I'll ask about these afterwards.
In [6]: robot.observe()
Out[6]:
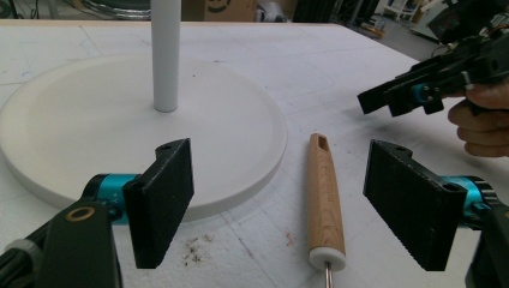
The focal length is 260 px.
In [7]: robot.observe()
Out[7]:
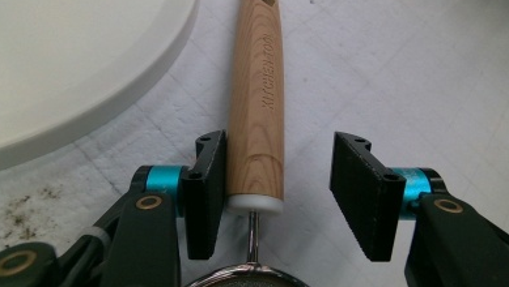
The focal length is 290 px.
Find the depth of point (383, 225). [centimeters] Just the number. 7.2
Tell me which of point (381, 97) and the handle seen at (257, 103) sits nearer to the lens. handle seen at (257, 103)
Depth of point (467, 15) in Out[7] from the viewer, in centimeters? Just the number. 20.5
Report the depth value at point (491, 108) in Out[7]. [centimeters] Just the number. 17.2
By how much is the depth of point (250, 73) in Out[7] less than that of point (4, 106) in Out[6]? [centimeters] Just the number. 6.8
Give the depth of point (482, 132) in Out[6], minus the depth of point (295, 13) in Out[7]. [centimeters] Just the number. 9.7
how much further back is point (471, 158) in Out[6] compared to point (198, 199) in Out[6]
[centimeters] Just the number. 13.8
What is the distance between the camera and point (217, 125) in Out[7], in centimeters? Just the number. 11.8
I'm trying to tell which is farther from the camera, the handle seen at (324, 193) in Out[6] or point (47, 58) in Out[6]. point (47, 58) in Out[6]
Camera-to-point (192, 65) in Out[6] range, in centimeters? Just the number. 29.0
